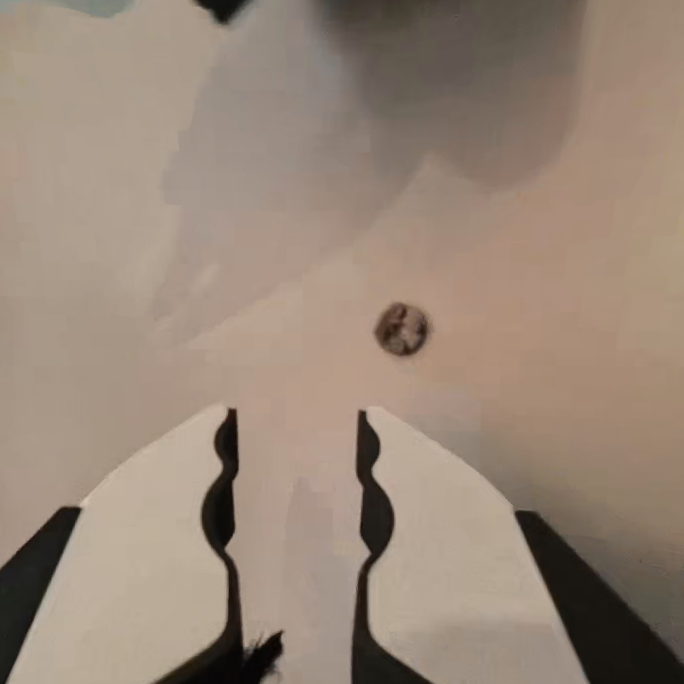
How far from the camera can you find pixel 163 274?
0.241 m

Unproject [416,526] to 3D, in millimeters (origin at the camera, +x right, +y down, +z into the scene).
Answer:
(12, 31, 88)

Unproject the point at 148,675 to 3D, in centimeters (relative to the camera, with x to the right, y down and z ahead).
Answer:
(-2.4, 4.0, 5.8)

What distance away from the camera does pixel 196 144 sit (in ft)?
0.798

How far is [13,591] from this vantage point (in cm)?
6.8

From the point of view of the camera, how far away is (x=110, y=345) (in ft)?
0.824

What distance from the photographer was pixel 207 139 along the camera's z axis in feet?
0.788

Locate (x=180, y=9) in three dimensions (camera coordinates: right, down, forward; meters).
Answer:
(-0.071, -0.136, 0.260)

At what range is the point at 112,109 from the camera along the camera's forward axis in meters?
0.276

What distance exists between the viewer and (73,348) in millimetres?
264

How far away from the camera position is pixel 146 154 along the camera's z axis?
25.8 cm

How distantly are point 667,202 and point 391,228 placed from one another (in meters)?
0.074

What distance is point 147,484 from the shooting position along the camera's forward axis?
93 mm
